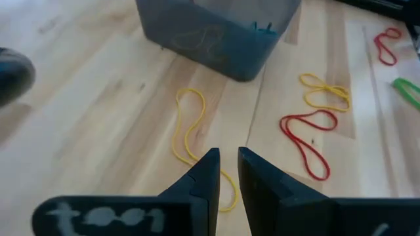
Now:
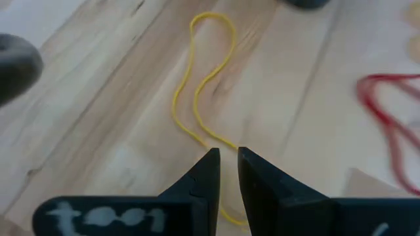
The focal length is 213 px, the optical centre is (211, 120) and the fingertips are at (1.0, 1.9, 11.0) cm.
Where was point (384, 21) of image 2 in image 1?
[289, 85]
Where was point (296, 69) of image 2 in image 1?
[243, 116]
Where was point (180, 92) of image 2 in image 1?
[176, 137]
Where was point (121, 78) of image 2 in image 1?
[137, 132]
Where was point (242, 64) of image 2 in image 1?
[211, 117]
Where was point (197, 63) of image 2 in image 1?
[184, 119]
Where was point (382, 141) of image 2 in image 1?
[297, 153]
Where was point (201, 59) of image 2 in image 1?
[186, 116]
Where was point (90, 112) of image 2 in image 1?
[121, 154]
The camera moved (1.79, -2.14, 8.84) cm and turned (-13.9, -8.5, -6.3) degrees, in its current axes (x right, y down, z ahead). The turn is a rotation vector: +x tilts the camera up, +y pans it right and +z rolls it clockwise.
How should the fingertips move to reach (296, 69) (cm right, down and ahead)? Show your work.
In image 1: (243, 116)
Lens distortion: small
With the camera's turn undone = (243, 116) rotated by (13.9, 8.5, 6.3) degrees = (281, 68)
Parallax in x = 281 - 296 = -15 px
Pixels from centre = 281 - 211 = 70 px
Depth = (focal length * move right - pixels from centre * move ahead) / parallax = (213 * 1.79 - 70 * 8.84) / (-15) = (381.27 - 618.8) / (-15) = -237.53 / (-15) = 15.8 cm
Right of the camera = (x - centre x) * depth / focal length = (296 - 211) * 15.8 / 213 = 6.3 cm
Down from the camera = (y - centre y) * depth / focal length = (69 - 120) * 15.8 / 213 = -3.8 cm
Offset = (right, down, depth) - fingertips = (6.3, -3.8, 15.8) - (1.0, 1.9, 11.0) = (5.3, -5.7, 4.8) cm
Between the fingers? no
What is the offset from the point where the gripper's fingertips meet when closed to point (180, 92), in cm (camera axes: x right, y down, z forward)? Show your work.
In image 1: (176, 137)
Lens distortion: small
With the camera's turn undone = (176, 137) rotated by (13.9, 8.5, 6.3) degrees = (209, 83)
Parallax in x = 209 - 180 = 29 px
Pixels from centre = 209 - 211 = -2 px
Depth = (focal length * move right - pixels from centre * move ahead) / parallax = (213 * 1.79 - (-2) * 8.84) / 29 = (381.27 - (-17.68)) / 29 = 398.95 / 29 = 13.8 cm
Right of the camera = (x - centre x) * depth / focal length = (180 - 211) * 13.8 / 213 = -2.0 cm
Down from the camera = (y - centre y) * depth / focal length = (92 - 120) * 13.8 / 213 = -1.8 cm
Offset = (right, down, depth) - fingertips = (-2.0, -1.8, 13.8) - (1.0, 1.9, 11.0) = (-3.0, -3.7, 2.8) cm
Between the fingers? no
